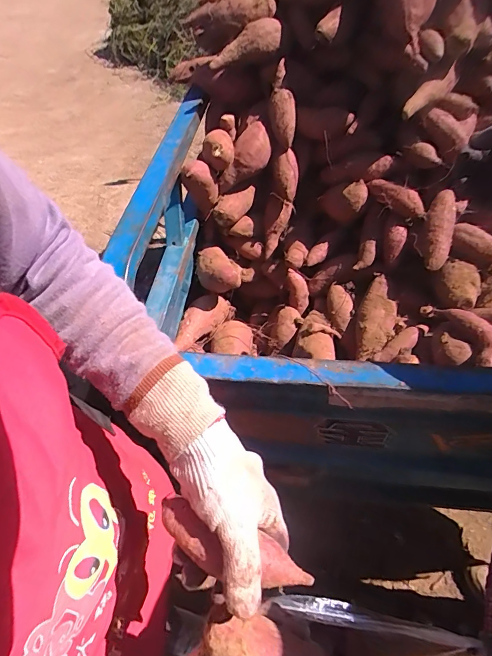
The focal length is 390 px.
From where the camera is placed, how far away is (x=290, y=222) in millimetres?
746

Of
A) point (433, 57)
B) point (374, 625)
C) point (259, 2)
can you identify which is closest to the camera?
point (374, 625)

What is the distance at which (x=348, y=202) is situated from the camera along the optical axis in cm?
66.5

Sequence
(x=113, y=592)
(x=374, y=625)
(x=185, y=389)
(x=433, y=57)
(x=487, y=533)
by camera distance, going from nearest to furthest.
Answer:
1. (x=185, y=389)
2. (x=113, y=592)
3. (x=374, y=625)
4. (x=433, y=57)
5. (x=487, y=533)

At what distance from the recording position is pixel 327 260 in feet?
2.42

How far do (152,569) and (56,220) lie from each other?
46.1cm

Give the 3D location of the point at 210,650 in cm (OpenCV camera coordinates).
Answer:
(-2.5, 22.6, 27.2)

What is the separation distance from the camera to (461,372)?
0.46m

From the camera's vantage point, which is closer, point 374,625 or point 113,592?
point 113,592

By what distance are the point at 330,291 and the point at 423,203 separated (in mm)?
201

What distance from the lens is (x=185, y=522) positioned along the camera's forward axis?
30.2cm

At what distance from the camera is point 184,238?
66.5 cm

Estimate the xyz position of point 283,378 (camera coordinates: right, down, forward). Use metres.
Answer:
(0.047, 0.063, 0.486)

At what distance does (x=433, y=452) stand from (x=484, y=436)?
83 millimetres

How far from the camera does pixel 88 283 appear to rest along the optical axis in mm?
311

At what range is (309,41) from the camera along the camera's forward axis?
640 millimetres

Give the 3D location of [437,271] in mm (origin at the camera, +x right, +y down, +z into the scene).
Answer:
(304, -90, 618)

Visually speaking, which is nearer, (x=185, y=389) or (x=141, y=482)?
(x=185, y=389)

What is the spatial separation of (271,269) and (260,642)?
1.921ft

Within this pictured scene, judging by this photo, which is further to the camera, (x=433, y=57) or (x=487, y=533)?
(x=487, y=533)

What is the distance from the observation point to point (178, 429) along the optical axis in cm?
29.3

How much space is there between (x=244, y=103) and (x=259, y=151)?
14.5 centimetres

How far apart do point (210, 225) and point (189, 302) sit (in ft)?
0.50
